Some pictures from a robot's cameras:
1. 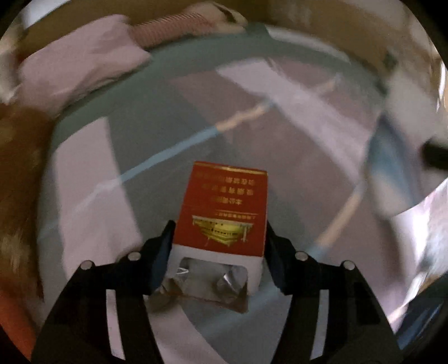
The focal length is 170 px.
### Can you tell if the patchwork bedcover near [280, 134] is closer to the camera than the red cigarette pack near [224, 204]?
No

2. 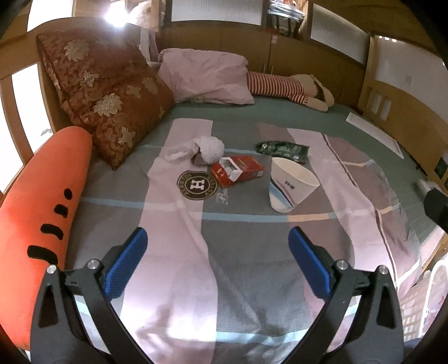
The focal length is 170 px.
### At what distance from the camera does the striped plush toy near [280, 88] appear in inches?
About 34.8 inches

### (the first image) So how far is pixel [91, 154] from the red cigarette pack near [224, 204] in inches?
About 10.1 inches

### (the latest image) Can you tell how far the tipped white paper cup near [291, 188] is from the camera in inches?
About 10.4 inches

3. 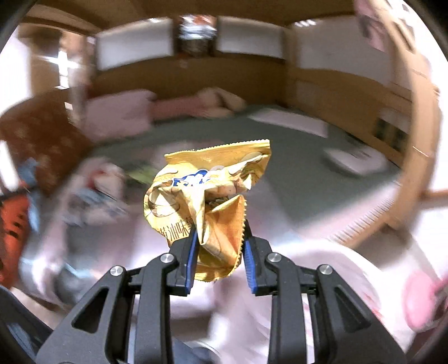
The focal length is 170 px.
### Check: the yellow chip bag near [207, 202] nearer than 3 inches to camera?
No

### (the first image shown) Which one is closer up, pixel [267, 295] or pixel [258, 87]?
Pixel [267, 295]

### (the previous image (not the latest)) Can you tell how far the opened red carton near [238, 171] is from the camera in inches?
About 13.1 inches

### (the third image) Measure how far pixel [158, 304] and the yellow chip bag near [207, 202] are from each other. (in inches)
About 3.0 inches

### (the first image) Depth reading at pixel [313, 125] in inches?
About 9.9 inches

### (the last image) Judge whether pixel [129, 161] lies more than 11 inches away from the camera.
Yes

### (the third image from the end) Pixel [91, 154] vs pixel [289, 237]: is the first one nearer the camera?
No

